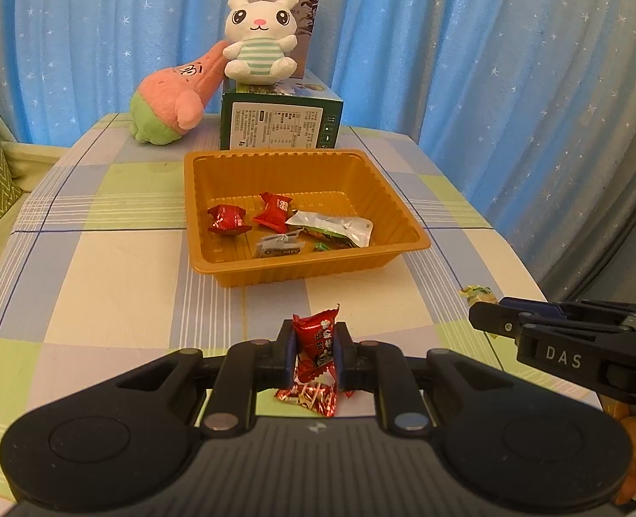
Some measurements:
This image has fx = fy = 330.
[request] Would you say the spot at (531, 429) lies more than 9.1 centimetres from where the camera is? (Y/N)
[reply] N
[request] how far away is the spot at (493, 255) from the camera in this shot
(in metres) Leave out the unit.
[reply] 0.488
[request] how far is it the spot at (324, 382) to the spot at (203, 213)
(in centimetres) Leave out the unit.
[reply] 23.5
